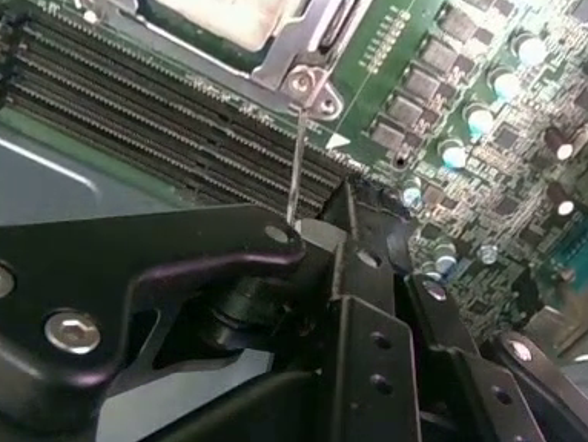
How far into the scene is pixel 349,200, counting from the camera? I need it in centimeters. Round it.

14 centimeters.

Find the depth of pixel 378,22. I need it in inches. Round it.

Maybe 8 inches.

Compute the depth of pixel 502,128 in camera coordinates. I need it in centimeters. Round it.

That's 20 centimeters.

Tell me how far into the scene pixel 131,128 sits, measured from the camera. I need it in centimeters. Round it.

It's roughly 22 centimeters from the lens.

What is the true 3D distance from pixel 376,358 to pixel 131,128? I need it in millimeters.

Looks like 157 millimeters.

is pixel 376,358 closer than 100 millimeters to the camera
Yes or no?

yes

